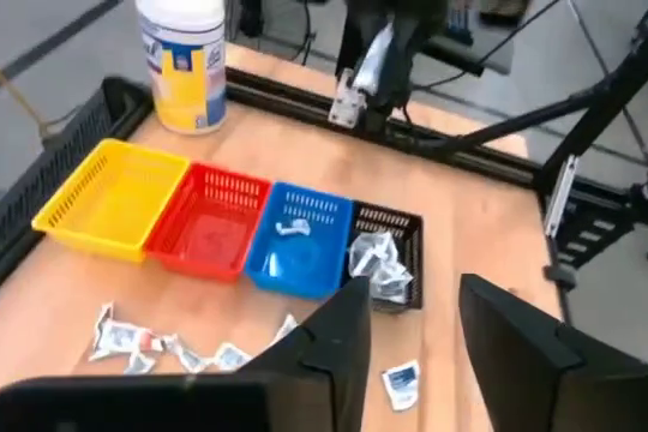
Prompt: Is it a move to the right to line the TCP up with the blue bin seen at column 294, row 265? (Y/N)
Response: N

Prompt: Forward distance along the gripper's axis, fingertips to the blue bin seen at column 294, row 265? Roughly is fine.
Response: About 15 in

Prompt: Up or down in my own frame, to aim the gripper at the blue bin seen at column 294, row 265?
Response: Down

